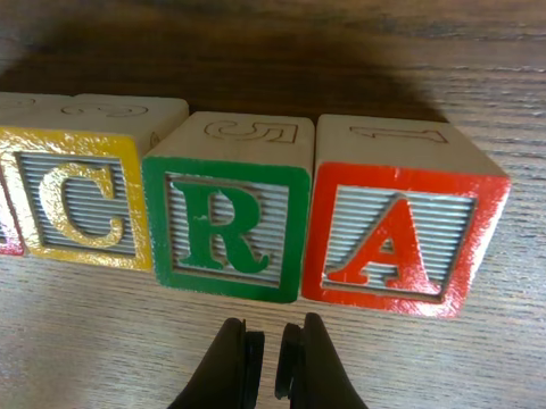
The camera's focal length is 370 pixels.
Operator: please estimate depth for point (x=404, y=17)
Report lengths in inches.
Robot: 3.0 inches
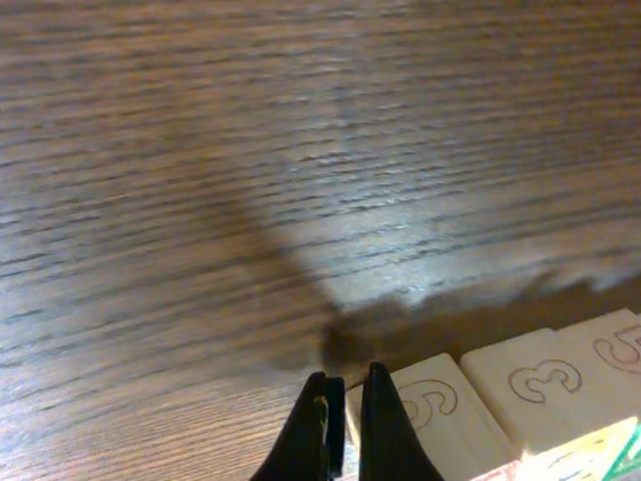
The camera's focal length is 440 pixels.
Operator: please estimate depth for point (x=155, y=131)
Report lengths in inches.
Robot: 2.4 inches
